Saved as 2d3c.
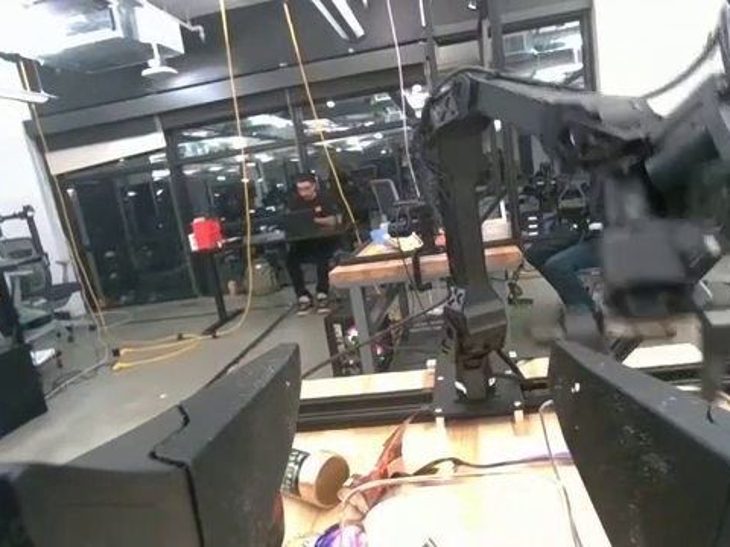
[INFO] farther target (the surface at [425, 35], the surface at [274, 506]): The surface at [425, 35]
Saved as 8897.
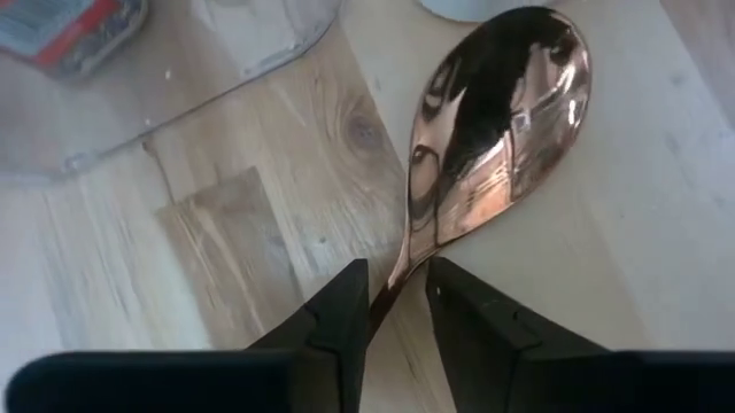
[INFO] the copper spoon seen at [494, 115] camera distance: 0.09 metres
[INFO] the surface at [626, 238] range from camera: 0.09 metres
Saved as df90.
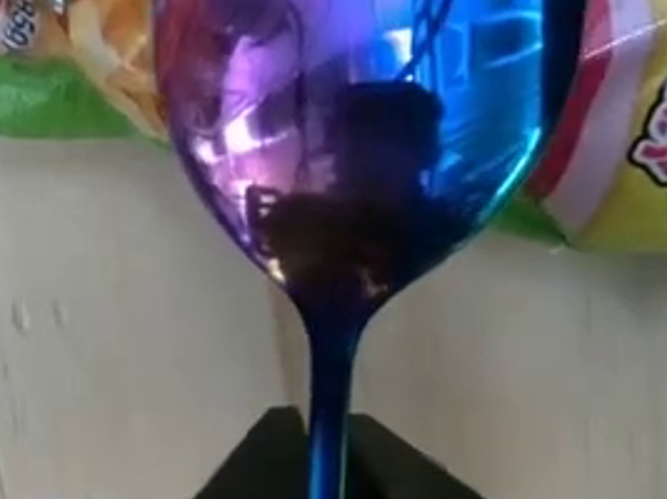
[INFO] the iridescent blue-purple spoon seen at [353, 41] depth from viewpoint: 0.08 metres
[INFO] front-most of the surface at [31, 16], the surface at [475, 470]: The surface at [31, 16]
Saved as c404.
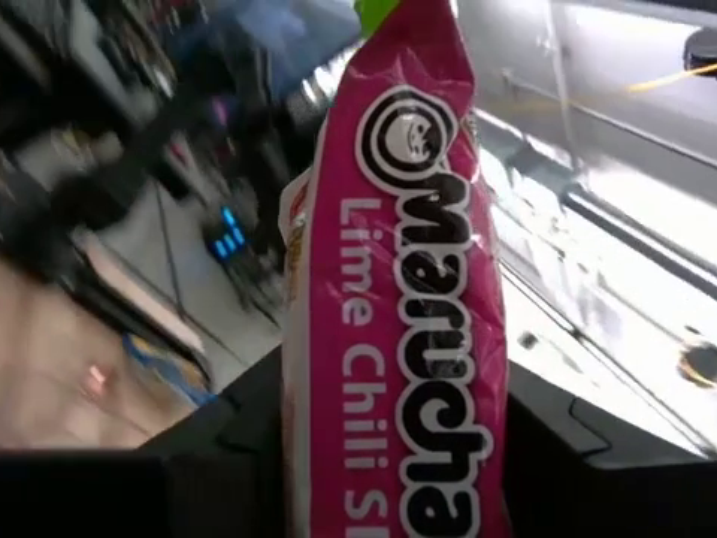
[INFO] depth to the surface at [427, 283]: 0.07 metres
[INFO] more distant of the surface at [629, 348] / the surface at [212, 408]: The surface at [629, 348]
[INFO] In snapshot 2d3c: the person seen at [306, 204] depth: 4.44 metres
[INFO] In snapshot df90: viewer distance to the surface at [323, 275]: 0.08 metres
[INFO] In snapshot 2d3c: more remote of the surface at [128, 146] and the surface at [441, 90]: The surface at [128, 146]
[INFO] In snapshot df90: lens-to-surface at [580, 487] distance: 0.13 metres
